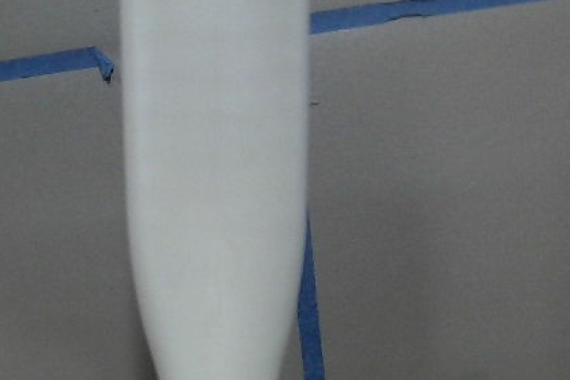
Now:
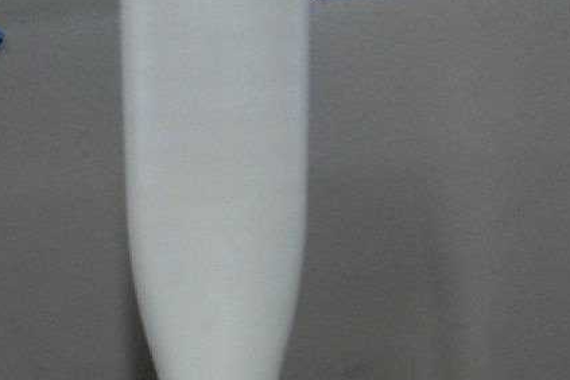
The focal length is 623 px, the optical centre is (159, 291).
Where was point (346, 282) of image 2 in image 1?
[459, 290]
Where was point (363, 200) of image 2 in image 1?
[473, 209]
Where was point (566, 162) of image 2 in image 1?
out of view
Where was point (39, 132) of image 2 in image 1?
hidden
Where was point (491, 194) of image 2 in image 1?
out of view
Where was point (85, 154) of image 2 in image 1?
hidden
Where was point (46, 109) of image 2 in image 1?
hidden
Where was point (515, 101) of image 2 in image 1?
out of view
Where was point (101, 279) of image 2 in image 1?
hidden
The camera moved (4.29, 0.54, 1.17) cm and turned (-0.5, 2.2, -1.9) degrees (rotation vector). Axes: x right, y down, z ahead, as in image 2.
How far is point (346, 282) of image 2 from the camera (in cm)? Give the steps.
Match in image 1: (459, 290)
Lens distortion: small
Corrected for the turn = (459, 290) rotated by (0.5, -2.2, 1.9) degrees = (430, 294)
Disparity in x = 430 − 346 = 84 px
Pixels from centre = 430 − 159 = 271 px
Depth = (focal length × move right − pixels from centre × move ahead) ÷ disparity = (623 × 4.29 − 271 × 1.17) ÷ 84 = (2672.67 − 317.07) ÷ 84 = 2355.6 ÷ 84 = 28.0 cm
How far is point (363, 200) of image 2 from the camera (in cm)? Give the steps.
Match in image 1: (473, 209)
Lens distortion: small
Corrected for the turn = (473, 209) rotated by (0.5, -2.2, 1.9) degrees = (446, 215)
Disparity in x = 446 − 363 = 83 px
Pixels from centre = 446 − 159 = 287 px
Depth = (focal length × move right − pixels from centre × move ahead) ÷ disparity = (623 × 4.29 − 287 × 1.17) ÷ 83 = (2672.67 − 335.79) ÷ 83 = 2336.88 ÷ 83 = 28.2 cm
